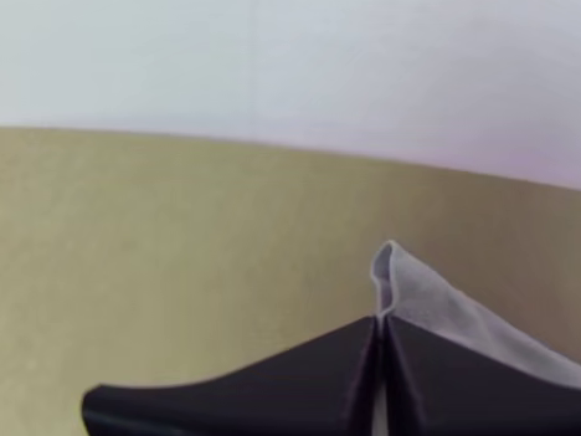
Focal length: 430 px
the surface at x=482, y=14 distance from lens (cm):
18.1
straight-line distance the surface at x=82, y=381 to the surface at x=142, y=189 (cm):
10.8
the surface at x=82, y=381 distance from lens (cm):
16.5
